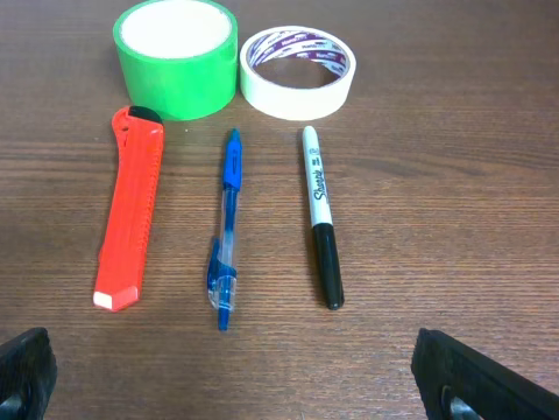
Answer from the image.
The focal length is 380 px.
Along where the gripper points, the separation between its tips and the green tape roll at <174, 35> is 27.2 centimetres.
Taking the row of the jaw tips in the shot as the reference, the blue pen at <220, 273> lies above it.
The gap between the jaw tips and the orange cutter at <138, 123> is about 20.3 centimetres.
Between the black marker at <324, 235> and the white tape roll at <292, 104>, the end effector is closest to the black marker.
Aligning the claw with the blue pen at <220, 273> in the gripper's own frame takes 0.9 centimetres to the left and 4.7 centimetres down.
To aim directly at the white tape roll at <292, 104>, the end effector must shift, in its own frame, up.
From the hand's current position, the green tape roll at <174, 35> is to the left.
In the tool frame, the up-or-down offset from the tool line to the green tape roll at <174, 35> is 7.2 centimetres up.
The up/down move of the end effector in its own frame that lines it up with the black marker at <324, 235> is 3.4 centimetres down.
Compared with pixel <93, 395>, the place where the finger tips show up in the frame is higher.
